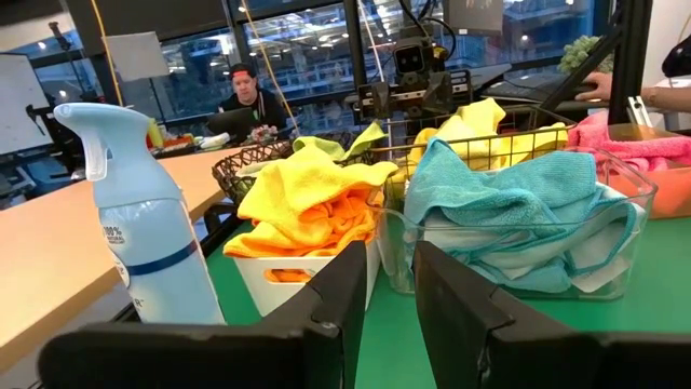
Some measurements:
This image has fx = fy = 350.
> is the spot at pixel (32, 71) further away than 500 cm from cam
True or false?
False.
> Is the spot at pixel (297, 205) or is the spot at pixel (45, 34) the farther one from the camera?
The spot at pixel (45, 34).
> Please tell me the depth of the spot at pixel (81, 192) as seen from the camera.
107.0 cm.
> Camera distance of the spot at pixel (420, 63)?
55.6 cm.
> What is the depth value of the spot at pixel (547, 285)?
33.2 cm.
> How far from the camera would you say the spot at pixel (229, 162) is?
68.1 cm.
